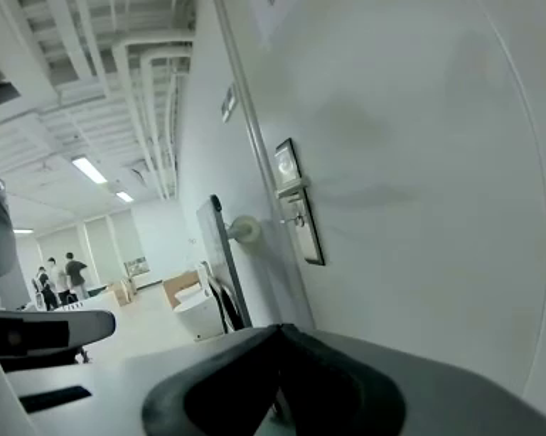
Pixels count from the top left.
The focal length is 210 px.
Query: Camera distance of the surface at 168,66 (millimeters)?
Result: Maybe 1339 mm.
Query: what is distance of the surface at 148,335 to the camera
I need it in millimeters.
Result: I'd estimate 2710 mm.
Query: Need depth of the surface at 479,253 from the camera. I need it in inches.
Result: Close to 8.3 in.
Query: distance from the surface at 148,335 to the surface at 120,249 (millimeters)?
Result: ~3155 mm
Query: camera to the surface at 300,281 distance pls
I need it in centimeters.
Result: Roughly 67.0 cm from the viewpoint.
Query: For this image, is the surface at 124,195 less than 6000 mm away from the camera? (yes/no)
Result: Yes
